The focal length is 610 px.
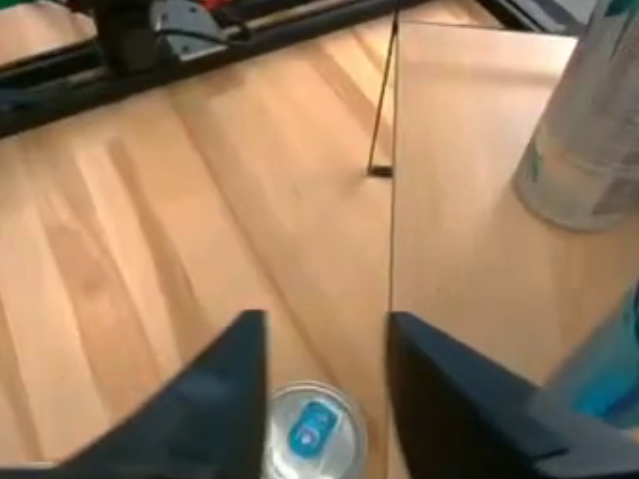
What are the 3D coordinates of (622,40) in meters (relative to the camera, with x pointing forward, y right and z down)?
(0.238, 0.115, -0.075)

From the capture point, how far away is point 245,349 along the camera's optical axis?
0.09 meters

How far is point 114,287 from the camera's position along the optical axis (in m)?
0.45

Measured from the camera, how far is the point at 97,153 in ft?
1.71

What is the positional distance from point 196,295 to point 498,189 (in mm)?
229

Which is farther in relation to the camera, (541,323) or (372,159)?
(372,159)

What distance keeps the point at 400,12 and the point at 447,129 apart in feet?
1.13

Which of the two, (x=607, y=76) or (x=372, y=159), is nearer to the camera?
(x=607, y=76)

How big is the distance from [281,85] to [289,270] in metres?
0.20

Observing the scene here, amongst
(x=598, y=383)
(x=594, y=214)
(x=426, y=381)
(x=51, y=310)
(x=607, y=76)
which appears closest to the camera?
(x=426, y=381)

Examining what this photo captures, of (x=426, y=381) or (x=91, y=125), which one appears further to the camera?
(x=91, y=125)

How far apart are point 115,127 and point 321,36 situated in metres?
0.23

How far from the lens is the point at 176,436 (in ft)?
0.20

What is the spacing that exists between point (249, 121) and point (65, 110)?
0.547ft

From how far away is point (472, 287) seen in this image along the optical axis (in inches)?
11.67

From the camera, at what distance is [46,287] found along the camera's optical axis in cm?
44.5

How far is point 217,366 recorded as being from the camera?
8.1 cm

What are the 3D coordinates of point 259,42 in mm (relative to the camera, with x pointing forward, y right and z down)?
(596, -60, -192)

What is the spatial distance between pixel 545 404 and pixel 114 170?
48.8 cm

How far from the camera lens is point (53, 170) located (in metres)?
0.51

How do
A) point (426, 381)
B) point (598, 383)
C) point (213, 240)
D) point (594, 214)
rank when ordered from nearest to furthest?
point (426, 381) → point (598, 383) → point (594, 214) → point (213, 240)

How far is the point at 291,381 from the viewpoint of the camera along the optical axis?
0.42 metres

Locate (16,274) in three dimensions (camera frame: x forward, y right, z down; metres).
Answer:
(0.449, -0.230, 0.026)
